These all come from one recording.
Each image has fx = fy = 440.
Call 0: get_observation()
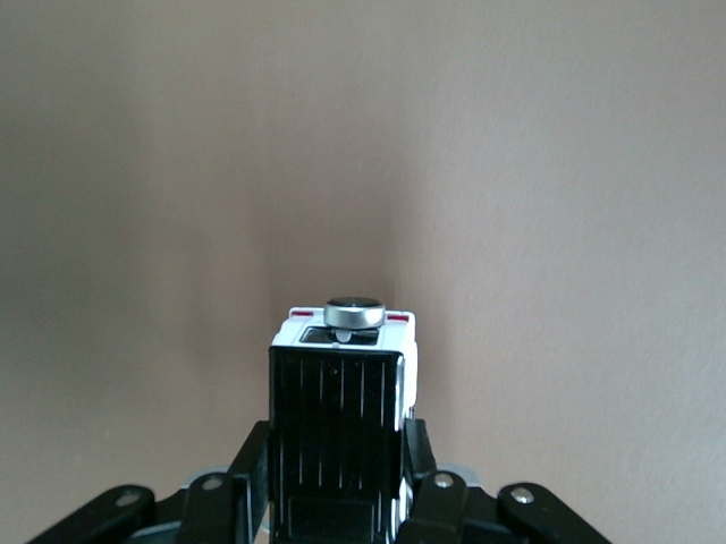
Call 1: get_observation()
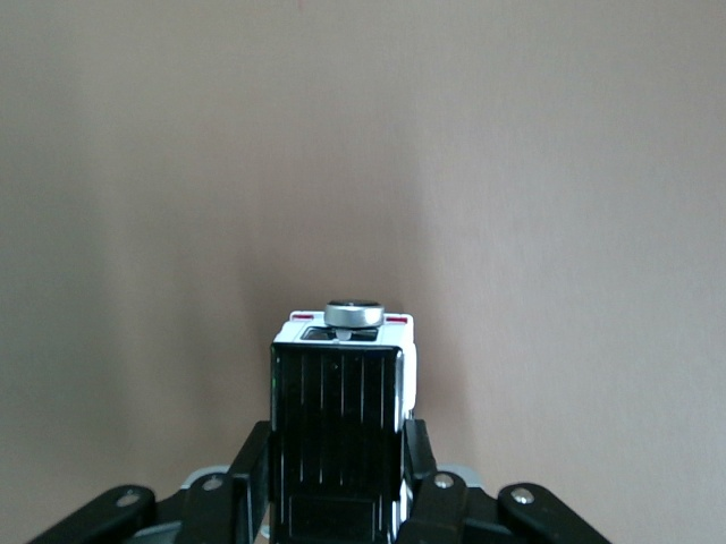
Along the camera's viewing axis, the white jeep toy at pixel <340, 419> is 13.0 cm out.
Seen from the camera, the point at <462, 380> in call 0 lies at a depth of 18.7 cm.
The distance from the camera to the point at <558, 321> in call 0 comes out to 17.9 cm.
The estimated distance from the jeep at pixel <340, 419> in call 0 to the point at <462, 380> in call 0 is 7.5 cm.
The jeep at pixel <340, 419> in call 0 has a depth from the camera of 13.0 cm.
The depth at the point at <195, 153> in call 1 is 18.7 cm.
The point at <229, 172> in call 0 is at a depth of 18.6 cm.
